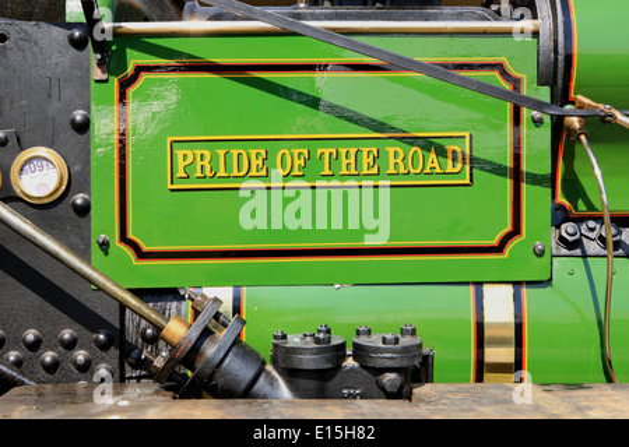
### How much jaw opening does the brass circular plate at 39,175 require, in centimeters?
around 9 cm

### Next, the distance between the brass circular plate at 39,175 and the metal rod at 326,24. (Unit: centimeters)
around 51 cm

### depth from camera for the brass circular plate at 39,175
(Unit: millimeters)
around 1530 mm

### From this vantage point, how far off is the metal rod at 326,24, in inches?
around 60 in

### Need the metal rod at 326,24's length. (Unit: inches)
around 26 in

